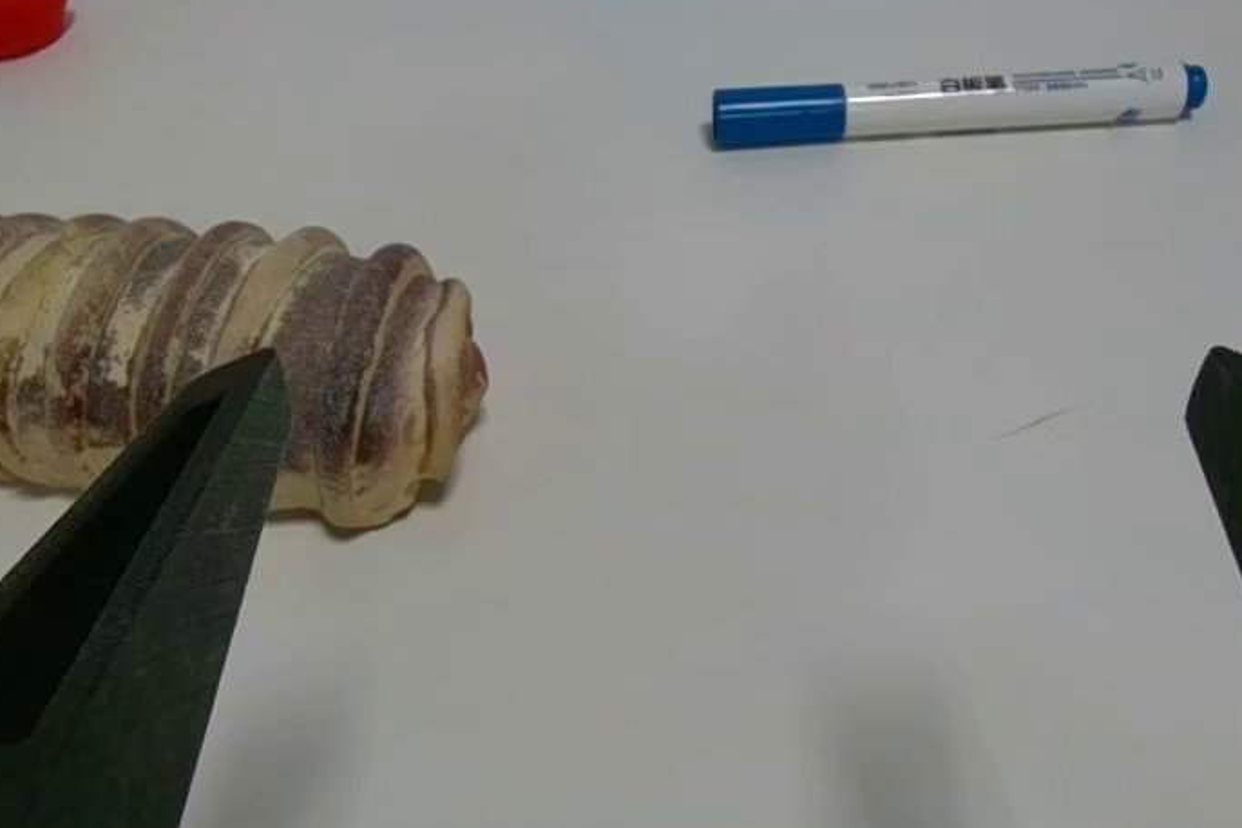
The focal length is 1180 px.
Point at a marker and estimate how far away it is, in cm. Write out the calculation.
Location: (1136, 91)
Edges: (711, 118), (1206, 88)
Size in pixels = √((1206 - 711)² + (118 - 88)²) = 496 px
Actual size ≈ 15.0 cm
Depth = focal length × actual size / size in pixels = 1180 × 15.0 / 496 = 35.7 cm
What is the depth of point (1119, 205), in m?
0.329
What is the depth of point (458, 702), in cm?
21.5
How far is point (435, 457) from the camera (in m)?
0.243
